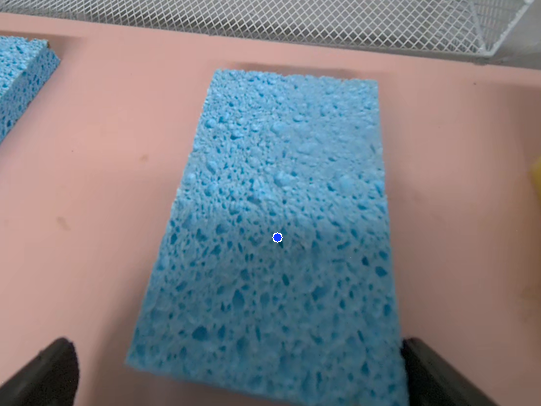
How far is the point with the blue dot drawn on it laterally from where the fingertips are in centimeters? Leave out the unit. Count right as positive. 1.4
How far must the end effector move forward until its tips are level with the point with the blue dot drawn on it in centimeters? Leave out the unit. 2.0
